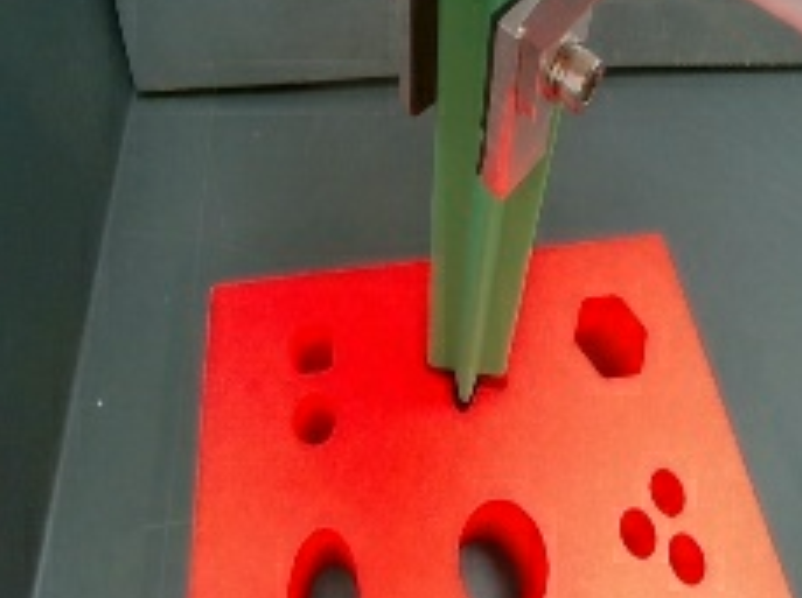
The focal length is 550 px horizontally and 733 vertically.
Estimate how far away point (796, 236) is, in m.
0.364
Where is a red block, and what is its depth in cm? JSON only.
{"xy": [628, 515], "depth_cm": 22.8}
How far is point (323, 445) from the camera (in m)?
0.230
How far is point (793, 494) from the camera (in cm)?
28.4
